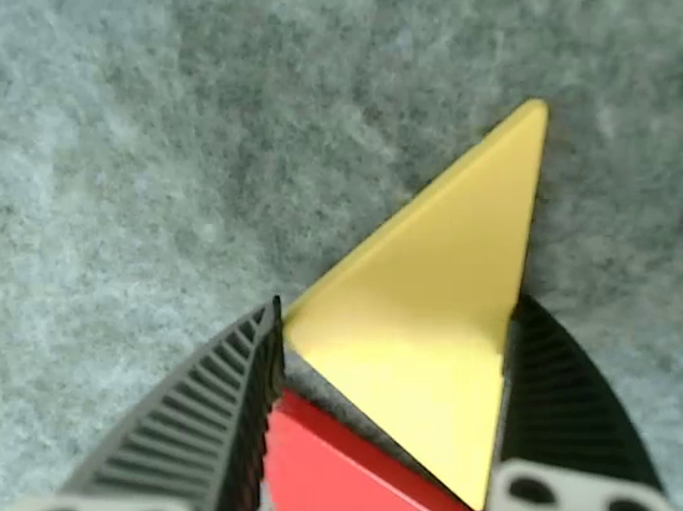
The point at <505, 352> — depth? A rough figure will do.
=> about 116 millimetres
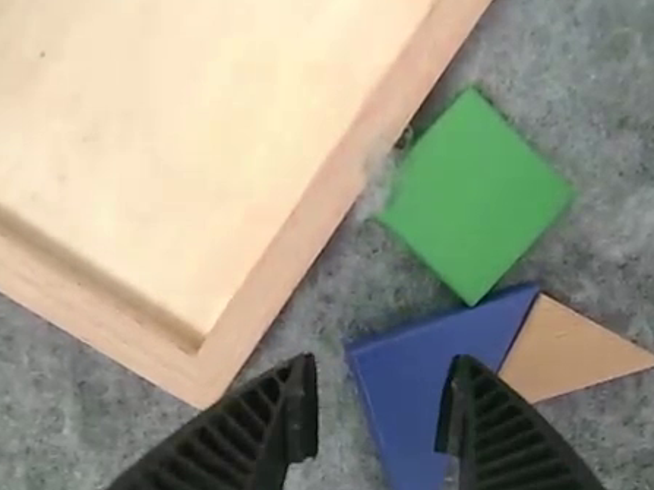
The point at <565, 110> — depth? A rough figure will do.
=> about 155 millimetres
